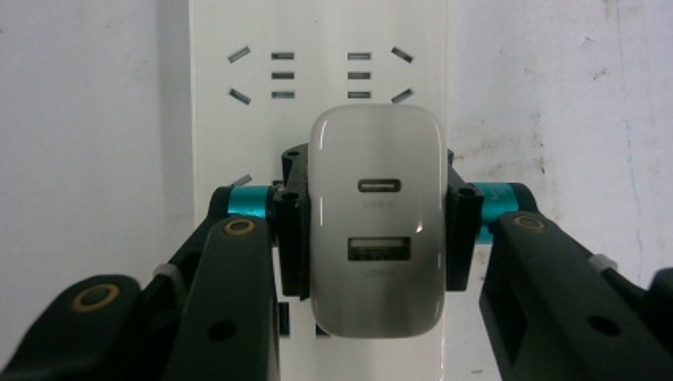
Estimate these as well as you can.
<question>Report the longest visible dimension of the white USB charger near 378,215. (in inches) Return JSON.</question>
<answer>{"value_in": 1.7}</answer>
<question>Edge to edge, how wide is the white USB charger near 378,215 in inches? Return JSON.</question>
<answer>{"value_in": 0.9}</answer>
<question>Estimate the camera's range to the white power strip near 318,48. (in inches) Return JSON.</question>
<answer>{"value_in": 4.5}</answer>
<question>How far away does the white USB charger near 378,215 sit from the point where this was shot in inches? Return JSON.</question>
<answer>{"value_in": 2.4}</answer>
